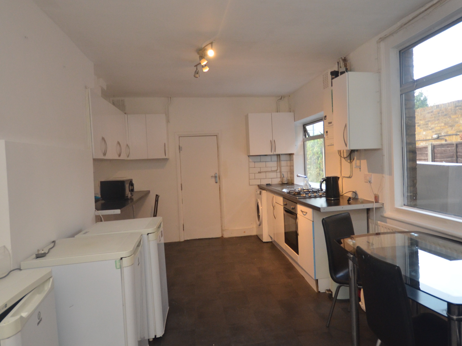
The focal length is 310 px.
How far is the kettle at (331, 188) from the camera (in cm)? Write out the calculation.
Edges: (330, 176), (330, 198)
Actual size: about 25.0 cm
Apparent size = 198 - 176 = 22 px
Depth = focal length * actual size / apparent size = 310 * 25.0 / 22 = 352.3 cm
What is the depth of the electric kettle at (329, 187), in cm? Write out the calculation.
Edges: (329, 176), (329, 198)
Actual size: about 24.9 cm
Apparent size = 198 - 176 = 22 px
Depth = focal length * actual size / apparent size = 310 * 24.9 / 22 = 350.9 cm
